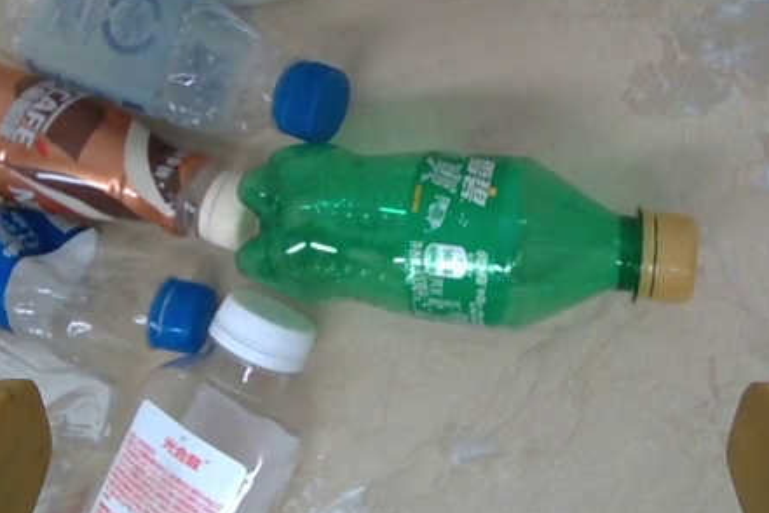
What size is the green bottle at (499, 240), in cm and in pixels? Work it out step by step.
Actual span: about 15.1 cm
Opposite edges: (260, 226), (697, 253)
Apparent span = sqrt((697 - 260)^2 + (253 - 226)^2) = 438 px
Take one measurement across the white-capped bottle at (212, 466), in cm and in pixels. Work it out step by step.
Actual span: about 6.4 cm
Opposite edges: (130, 426), (277, 498)
Apparent span = sqrt((277 - 130)^2 + (498 - 426)^2) = 164 px
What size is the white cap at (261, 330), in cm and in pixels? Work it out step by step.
Actual span: about 3.9 cm
Opposite edges: (218, 309), (307, 354)
Apparent span = sqrt((307 - 218)^2 + (354 - 309)^2) = 100 px
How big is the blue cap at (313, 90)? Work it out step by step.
Actual span: about 3.2 cm
Opposite edges: (298, 139), (323, 62)
Apparent span = sqrt((323 - 298)^2 + (139 - 62)^2) = 81 px
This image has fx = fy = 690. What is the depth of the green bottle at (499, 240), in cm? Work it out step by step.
Distance = focal length * actual span / apparent span = 690 * 15.1 / 438 = 23.8 cm
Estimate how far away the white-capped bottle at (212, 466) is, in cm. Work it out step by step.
Distance = focal length * actual span / apparent span = 690 * 6.4 / 164 = 26.9 cm
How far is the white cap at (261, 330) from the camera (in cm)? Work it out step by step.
Distance = focal length * actual span / apparent span = 690 * 3.9 / 100 = 26.9 cm
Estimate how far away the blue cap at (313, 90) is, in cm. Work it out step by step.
Distance = focal length * actual span / apparent span = 690 * 3.2 / 81 = 27.3 cm
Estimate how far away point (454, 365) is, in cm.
27.9
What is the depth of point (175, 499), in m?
0.254
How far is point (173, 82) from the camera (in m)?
0.274
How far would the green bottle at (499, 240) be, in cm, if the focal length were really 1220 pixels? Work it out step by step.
Distance = focal length * actual span / apparent span = 1220 * 15.1 / 438 = 42.1 cm
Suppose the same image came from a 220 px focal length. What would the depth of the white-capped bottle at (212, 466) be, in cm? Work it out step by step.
Distance = focal length * actual span / apparent span = 220 * 6.4 / 164 = 8.6 cm
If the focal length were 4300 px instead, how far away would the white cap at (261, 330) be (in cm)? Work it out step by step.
Distance = focal length * actual span / apparent span = 4300 * 3.9 / 100 = 167.7 cm
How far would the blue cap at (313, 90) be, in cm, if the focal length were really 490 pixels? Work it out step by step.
Distance = focal length * actual span / apparent span = 490 * 3.2 / 81 = 19.4 cm
